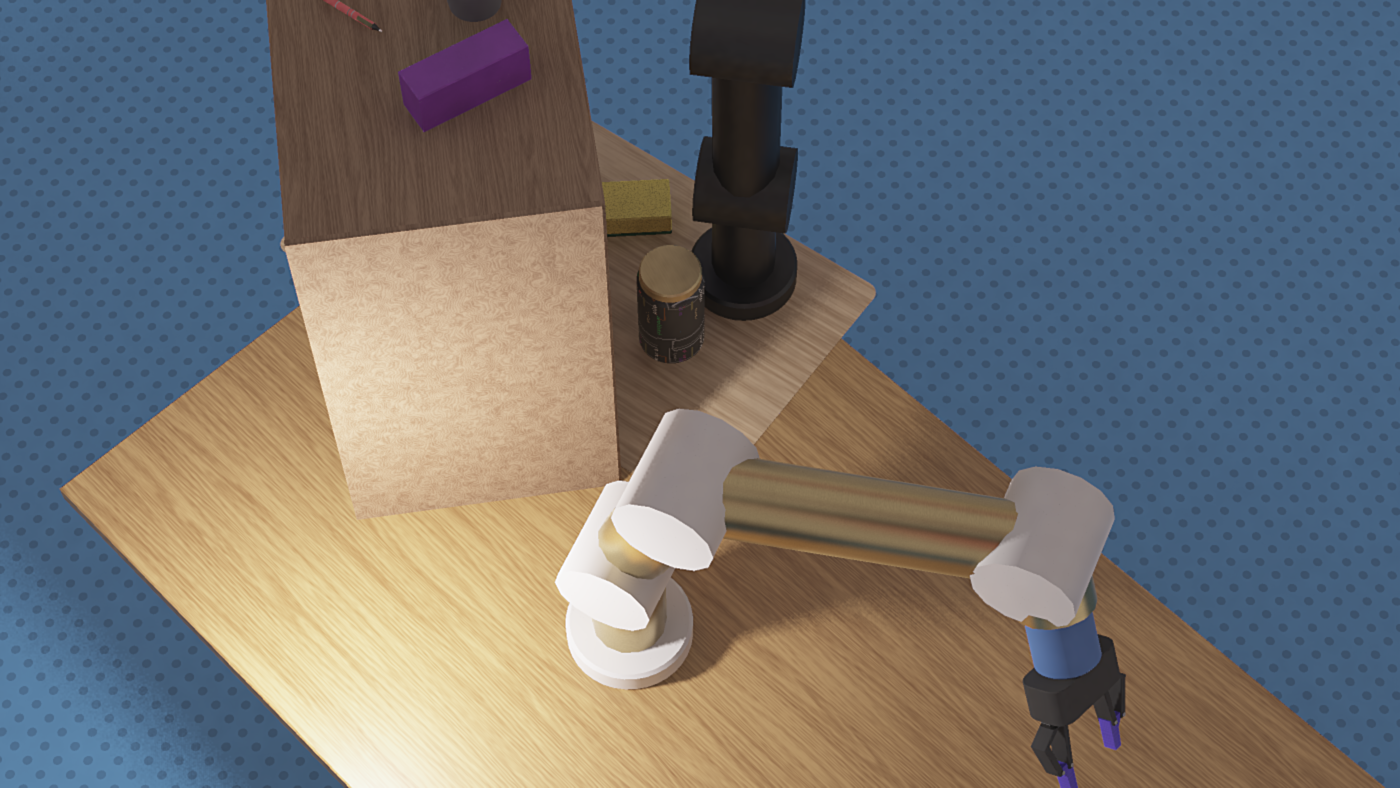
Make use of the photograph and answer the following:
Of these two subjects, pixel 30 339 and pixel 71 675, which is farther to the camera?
pixel 30 339

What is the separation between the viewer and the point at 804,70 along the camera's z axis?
3945 mm

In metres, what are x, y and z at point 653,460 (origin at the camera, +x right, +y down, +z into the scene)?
(-0.045, 0.064, 2.300)

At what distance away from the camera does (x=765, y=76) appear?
2486 mm

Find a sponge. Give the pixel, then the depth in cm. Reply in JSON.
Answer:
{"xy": [638, 207], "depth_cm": 293.9}

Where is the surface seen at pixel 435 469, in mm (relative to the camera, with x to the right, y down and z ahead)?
(-299, 85, 2685)

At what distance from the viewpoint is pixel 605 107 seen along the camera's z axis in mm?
3905

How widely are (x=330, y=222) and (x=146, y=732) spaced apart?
1294 millimetres

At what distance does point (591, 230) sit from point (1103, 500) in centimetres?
56.7

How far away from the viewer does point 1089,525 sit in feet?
7.562

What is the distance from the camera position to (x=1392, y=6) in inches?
158.05

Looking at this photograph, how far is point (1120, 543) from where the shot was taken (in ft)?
11.445

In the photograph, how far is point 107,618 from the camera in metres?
3.427

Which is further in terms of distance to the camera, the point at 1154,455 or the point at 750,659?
the point at 1154,455

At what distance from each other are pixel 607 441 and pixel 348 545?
0.328m

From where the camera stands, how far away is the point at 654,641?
2630mm

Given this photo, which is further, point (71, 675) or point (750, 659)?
point (71, 675)

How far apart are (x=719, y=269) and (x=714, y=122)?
286mm

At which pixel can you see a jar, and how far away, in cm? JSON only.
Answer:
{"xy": [670, 304], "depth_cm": 275.3}
